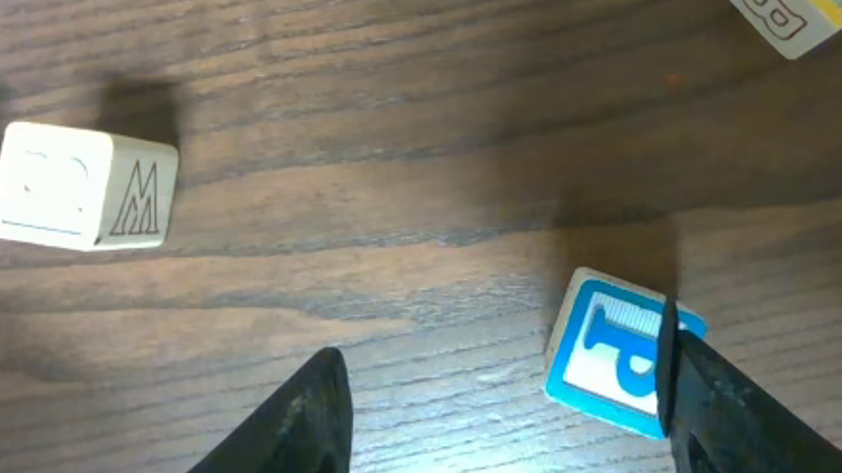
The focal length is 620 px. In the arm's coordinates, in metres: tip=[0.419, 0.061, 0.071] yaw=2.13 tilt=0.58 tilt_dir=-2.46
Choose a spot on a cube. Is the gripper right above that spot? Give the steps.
Cube: pixel (606, 329)
Spot straight below the gripper: (515, 336)
Offset right in the image ≈ 0.023 m
Offset up in the image ≈ 0.006 m
Image right, in the arm's axes = (cos(yaw), sin(yaw)) = (cos(2.13), sin(2.13)) = (-0.531, 0.848)
Image up, in the arm's axes = (-sin(yaw), cos(yaw)) = (-0.848, -0.531)
Move = offset right × image right + offset up × image up = 0.023 × (-0.531, 0.848) + 0.006 × (-0.848, -0.531) = (-0.017, 0.016) m
New position = tip + move = (0.419, 0.061) + (-0.017, 0.016) = (0.402, 0.077) m
Length of the move = √((-0.017)² + 0.016²) = 0.023 m
Lined up (within 0.02 m)? 0.023 ≥ 0.02, so no
